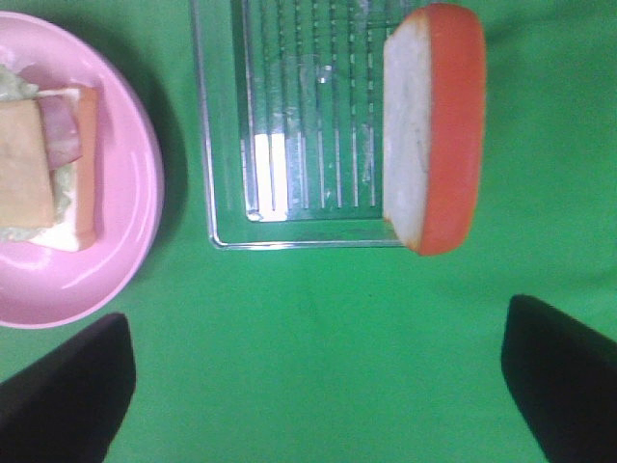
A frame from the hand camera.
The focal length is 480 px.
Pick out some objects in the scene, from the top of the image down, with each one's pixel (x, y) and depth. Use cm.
1. sandwich: [435, 66]; 16.5 cm
2. clear plastic tray: [291, 91]; 30.9 cm
3. sandwich: [47, 137]; 30.7 cm
4. pink plate: [40, 286]; 35.7 cm

